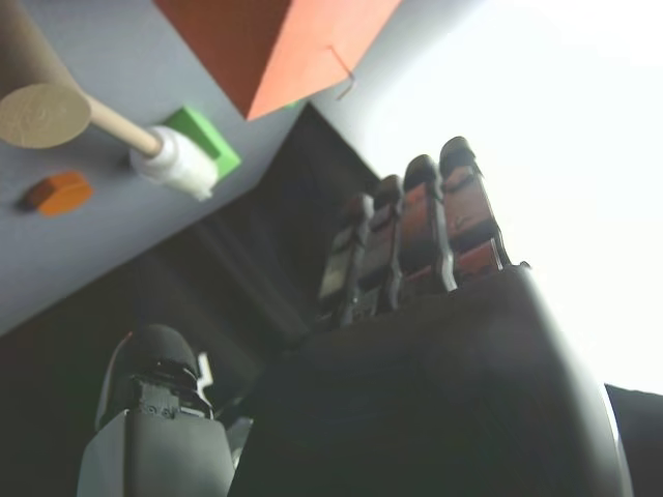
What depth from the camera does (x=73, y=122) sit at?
6.40 inches

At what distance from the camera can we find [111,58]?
0.243 metres

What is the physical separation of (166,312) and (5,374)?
27.6cm

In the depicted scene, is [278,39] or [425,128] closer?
[278,39]

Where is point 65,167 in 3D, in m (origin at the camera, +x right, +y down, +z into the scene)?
(-0.269, -0.091, 0.313)

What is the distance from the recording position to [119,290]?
0.701 m

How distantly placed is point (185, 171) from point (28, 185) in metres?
0.143

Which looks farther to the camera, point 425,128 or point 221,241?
point 221,241

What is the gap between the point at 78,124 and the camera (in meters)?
0.166

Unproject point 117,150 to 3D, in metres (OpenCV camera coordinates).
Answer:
(-0.242, -0.117, 0.346)

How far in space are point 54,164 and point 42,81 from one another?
0.691ft

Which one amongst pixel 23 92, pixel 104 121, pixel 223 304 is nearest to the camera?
pixel 23 92

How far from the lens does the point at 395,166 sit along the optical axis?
0.687m

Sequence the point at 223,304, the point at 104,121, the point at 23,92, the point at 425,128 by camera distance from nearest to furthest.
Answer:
1. the point at 23,92
2. the point at 104,121
3. the point at 425,128
4. the point at 223,304

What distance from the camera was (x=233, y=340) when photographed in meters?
0.851

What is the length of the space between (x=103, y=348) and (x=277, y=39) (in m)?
0.733

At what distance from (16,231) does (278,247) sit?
2.048 ft

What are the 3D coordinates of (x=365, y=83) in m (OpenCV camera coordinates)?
(0.019, -0.325, 0.612)

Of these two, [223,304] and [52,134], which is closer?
[52,134]

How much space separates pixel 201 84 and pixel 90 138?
117mm

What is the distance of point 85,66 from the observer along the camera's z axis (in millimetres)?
234

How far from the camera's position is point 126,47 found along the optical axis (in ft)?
0.799

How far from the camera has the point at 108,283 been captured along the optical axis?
0.689 meters
